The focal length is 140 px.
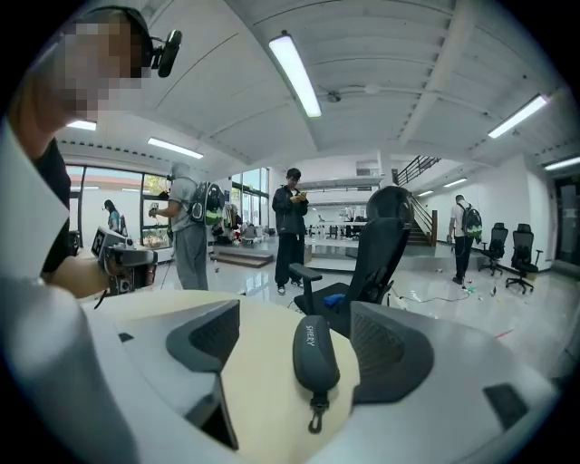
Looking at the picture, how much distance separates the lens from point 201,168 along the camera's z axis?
12.157ft

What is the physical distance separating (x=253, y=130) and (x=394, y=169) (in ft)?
27.224

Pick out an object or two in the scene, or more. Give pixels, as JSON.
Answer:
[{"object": "case", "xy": [315, 349]}]

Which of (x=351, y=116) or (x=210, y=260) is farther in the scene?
(x=210, y=260)

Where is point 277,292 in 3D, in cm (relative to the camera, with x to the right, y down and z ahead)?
(-21.2, 88.9, 203.2)

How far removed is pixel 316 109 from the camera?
1.402m

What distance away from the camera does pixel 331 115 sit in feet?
6.133

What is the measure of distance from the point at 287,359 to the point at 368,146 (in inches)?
141.10

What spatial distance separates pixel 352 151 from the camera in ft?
8.661

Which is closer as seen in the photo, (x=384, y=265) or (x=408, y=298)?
(x=384, y=265)

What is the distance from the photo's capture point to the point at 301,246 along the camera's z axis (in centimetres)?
197.3

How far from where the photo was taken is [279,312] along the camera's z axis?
0.418 m

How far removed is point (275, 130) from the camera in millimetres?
2324

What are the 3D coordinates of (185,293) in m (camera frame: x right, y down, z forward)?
(-0.443, 0.243, 0.464)

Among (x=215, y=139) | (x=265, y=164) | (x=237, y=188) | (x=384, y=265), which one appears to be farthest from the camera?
(x=237, y=188)

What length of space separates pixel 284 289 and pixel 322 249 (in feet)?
8.698

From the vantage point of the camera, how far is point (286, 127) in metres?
2.221

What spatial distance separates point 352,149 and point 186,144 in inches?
148.00
